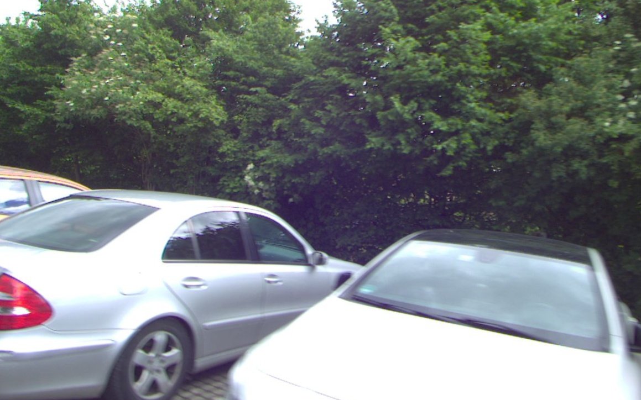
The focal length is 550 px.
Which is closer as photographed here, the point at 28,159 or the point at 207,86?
the point at 207,86

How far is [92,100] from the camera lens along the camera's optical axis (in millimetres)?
13962

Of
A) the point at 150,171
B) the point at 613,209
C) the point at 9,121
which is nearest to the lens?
the point at 613,209

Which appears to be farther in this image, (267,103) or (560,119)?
(267,103)

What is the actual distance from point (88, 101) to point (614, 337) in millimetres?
13772

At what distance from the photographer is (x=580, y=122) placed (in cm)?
940

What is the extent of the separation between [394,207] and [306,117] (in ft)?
8.98

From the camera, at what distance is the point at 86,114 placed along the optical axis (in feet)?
45.9

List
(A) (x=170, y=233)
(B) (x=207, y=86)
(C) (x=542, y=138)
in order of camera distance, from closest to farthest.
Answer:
1. (A) (x=170, y=233)
2. (C) (x=542, y=138)
3. (B) (x=207, y=86)

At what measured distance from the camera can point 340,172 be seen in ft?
39.6

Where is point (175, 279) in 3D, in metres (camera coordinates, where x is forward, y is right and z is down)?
(3.64, -0.98, 0.52)

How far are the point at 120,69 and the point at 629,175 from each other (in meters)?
11.9

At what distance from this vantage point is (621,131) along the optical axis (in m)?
8.89

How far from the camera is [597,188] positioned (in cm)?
971

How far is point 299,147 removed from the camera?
1300 cm

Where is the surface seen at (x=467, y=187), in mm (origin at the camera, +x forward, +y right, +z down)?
(11745, 3152, -254)

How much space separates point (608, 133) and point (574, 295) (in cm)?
638

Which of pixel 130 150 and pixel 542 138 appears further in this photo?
pixel 130 150

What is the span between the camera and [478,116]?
9.91 meters

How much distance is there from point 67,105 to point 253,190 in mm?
5755

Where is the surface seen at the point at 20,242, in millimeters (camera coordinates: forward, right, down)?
(3325, -1830, 254)

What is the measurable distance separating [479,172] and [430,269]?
6768mm

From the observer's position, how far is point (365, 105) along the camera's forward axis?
11.3m
